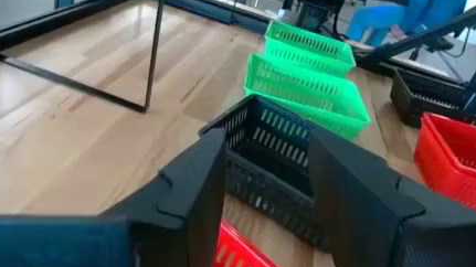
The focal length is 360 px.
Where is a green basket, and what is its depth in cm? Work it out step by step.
Position in the image: (320, 96)
Edges: (248, 65), (369, 119)
Span in the image = √((369 − 248)² + (119 − 65)²) = 133 px
Actual span ≈ 17.6 cm
Depth = focal length × actual span ÷ span in the image = 360 × 17.6 ÷ 133 = 47.6 cm
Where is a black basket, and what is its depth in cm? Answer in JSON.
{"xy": [266, 131], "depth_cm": 40.6}
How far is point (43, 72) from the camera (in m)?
0.425
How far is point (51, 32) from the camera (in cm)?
51.6
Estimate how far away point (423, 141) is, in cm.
44.5
